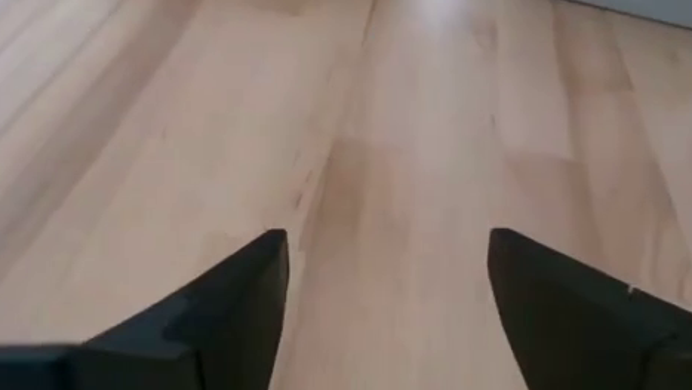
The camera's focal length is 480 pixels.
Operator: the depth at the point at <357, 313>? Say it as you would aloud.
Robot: twenty centimetres
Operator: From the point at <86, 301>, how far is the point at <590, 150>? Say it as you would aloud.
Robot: twenty-seven centimetres
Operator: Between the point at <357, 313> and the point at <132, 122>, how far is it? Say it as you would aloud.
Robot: fifteen centimetres
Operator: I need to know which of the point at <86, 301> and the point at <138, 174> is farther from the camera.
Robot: the point at <138, 174>
